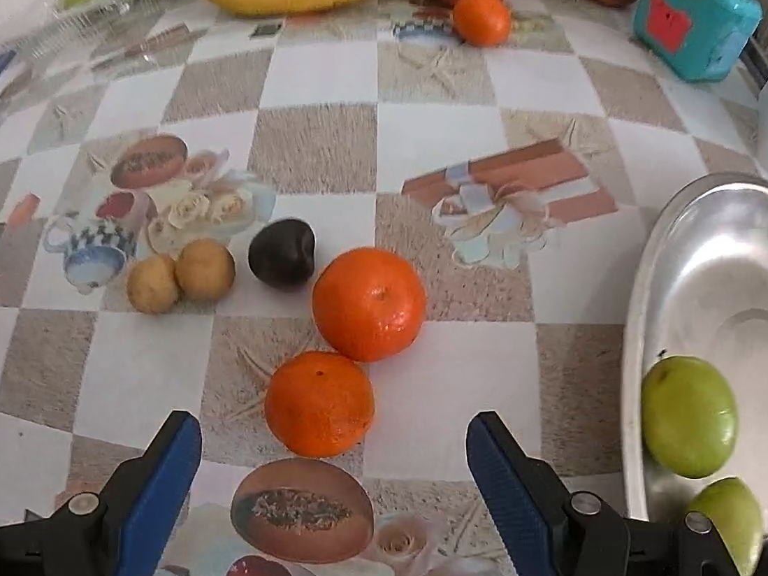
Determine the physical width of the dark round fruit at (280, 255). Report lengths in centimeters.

2.7 cm

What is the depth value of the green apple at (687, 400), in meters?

0.104 m

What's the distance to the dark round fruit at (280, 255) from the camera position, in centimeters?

16.3 cm

